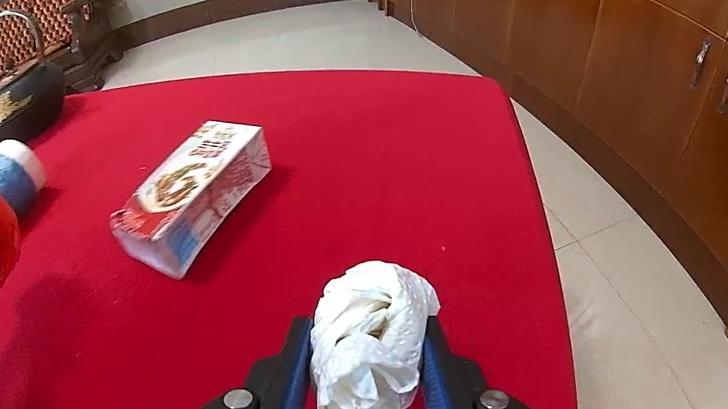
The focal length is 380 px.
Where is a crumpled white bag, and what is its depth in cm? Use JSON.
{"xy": [367, 360], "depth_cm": 8.7}
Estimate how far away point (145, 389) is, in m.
0.153
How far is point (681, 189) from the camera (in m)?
0.677
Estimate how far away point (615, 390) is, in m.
0.545
